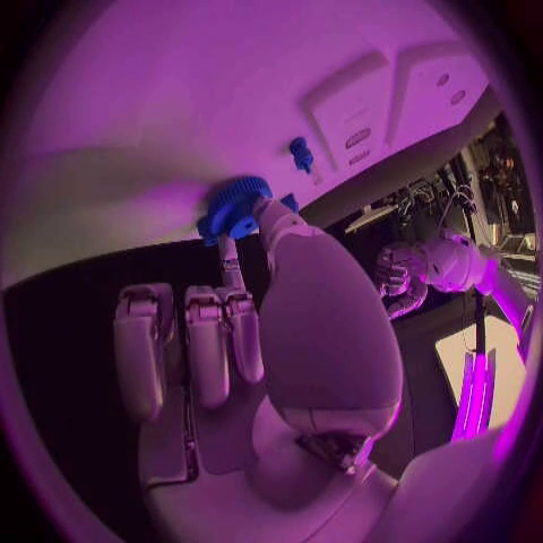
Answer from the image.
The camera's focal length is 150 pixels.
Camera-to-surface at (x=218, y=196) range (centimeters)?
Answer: ~11.4 centimeters
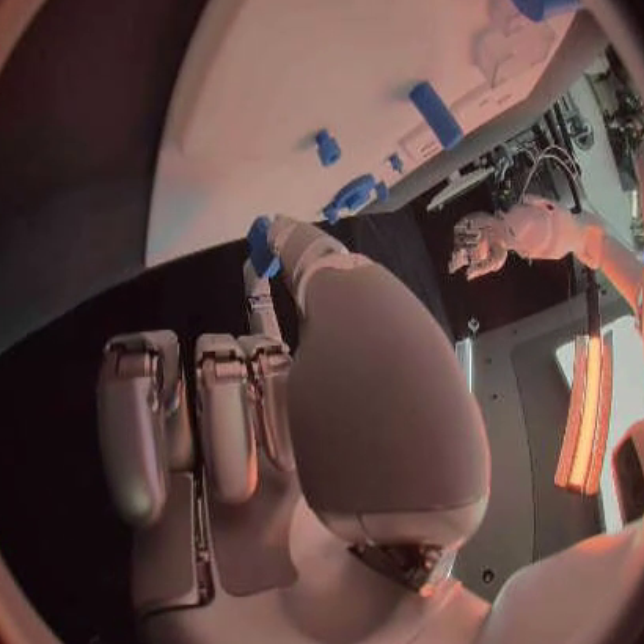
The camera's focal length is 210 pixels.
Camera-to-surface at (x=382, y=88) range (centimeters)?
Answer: ~8.7 centimeters
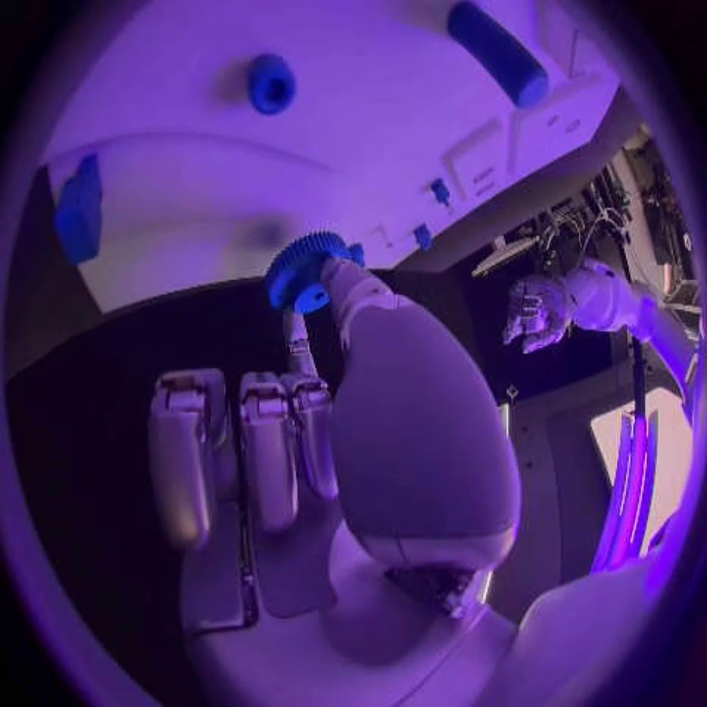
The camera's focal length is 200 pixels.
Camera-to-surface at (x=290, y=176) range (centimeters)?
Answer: ~9.0 centimeters
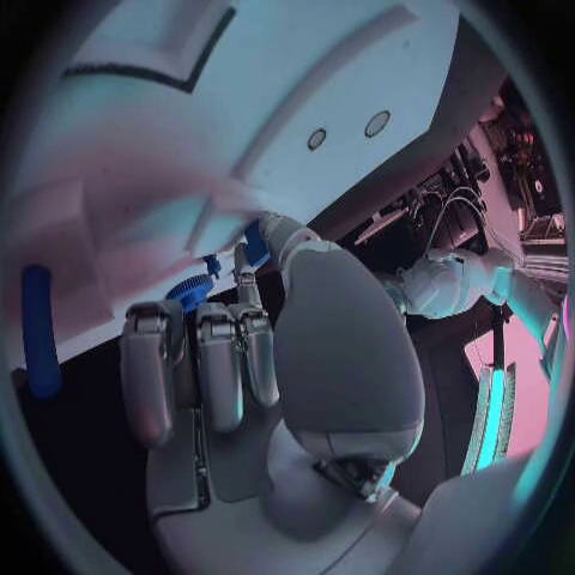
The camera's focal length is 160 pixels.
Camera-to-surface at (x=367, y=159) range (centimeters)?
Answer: ~12.8 centimeters
